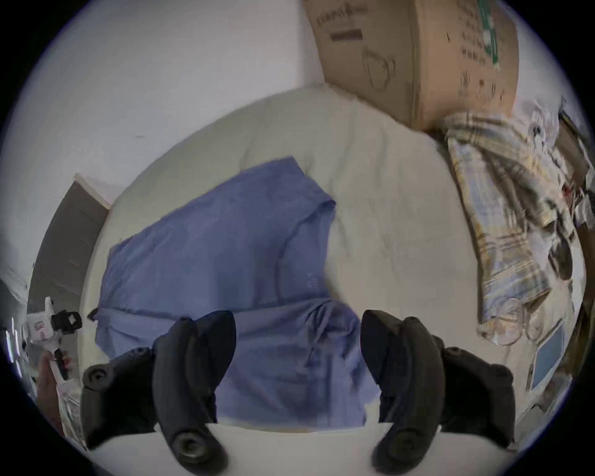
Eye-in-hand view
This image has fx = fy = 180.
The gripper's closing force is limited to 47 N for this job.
I want to know how far the surface at [312, 193] is from the camera. Answer: 9.4 in
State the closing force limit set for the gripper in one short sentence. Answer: The gripper's closing force limit is 47 N.
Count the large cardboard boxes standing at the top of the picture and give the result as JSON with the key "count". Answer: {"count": 1}
Which is nearer to us in this shot, the shirt at [209, 245] or the surface at [416, 245]? Answer: the surface at [416, 245]
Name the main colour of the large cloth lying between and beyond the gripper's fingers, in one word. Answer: Blue
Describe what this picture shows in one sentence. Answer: A wide-angle view from above shows a partly folded garment on a pale covered surface, with black gripper fingers in the foreground and a box and a patterned cloth near the edge.
